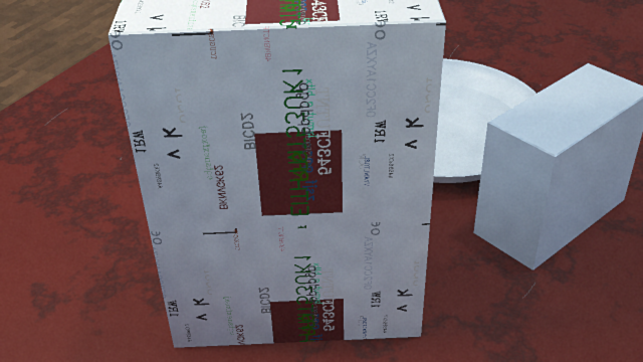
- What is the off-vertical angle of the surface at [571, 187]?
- 0 degrees
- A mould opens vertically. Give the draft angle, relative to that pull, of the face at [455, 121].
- 90 degrees
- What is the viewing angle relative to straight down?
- 52 degrees
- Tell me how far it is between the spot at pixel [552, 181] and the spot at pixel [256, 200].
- 17 cm
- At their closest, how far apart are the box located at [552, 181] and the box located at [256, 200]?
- 5 cm
